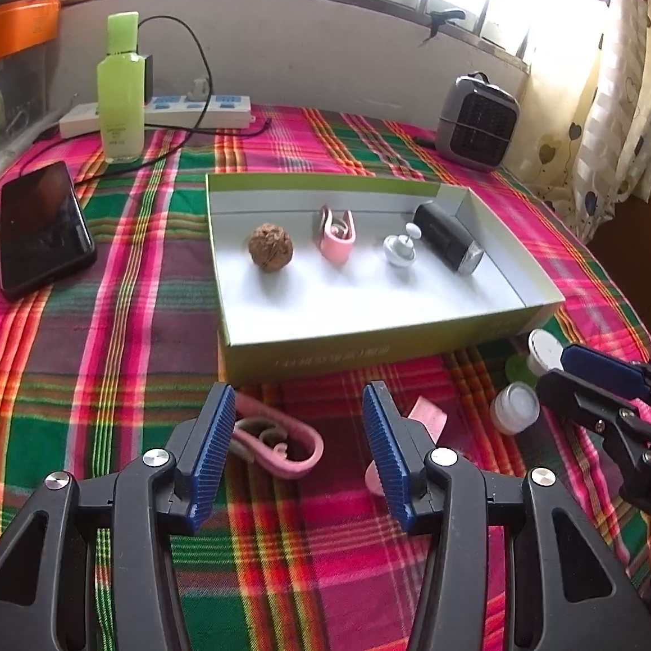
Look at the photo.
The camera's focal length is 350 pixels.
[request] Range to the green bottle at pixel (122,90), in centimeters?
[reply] 24.3 cm.
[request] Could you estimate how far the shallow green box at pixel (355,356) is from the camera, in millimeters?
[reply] 165 mm.
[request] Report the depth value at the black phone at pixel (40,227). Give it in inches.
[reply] 7.9 in.
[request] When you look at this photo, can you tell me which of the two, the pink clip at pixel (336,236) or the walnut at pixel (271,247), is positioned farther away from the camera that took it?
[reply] The pink clip.
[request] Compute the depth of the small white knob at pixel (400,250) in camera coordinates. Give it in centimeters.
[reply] 23.1 cm.
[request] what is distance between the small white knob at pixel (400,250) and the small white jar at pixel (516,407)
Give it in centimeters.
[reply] 13.0 cm.
